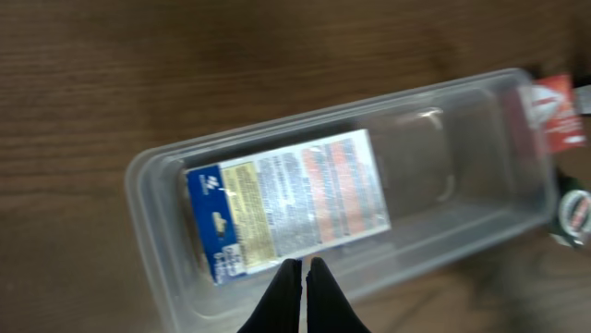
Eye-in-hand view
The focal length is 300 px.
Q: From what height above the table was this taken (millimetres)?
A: 292
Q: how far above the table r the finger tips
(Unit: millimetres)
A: 199
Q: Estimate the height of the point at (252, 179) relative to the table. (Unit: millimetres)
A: 31
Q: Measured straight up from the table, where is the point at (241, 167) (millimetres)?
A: 30
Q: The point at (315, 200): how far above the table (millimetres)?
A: 30
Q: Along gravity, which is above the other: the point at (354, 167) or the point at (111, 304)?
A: point at (354, 167)
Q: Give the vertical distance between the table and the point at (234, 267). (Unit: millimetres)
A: 27
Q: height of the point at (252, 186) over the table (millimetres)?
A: 31
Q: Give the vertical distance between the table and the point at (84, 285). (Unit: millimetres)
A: 0
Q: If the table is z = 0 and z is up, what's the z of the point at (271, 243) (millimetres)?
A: 26
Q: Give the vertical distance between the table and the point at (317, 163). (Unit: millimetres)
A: 31
